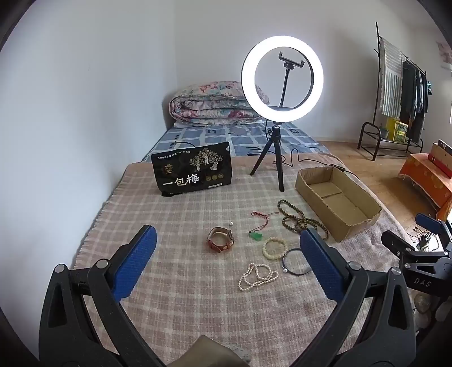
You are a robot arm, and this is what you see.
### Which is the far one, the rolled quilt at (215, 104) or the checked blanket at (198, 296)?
The rolled quilt, I'd say.

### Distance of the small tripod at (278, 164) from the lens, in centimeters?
Maybe 53.3 centimeters.

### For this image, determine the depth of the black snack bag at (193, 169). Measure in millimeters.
Depth: 516 millimeters.

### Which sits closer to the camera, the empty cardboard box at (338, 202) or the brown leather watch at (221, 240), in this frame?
It looks like the brown leather watch is nearer.

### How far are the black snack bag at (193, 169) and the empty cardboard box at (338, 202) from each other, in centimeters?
Somewhere around 45.7 centimeters.

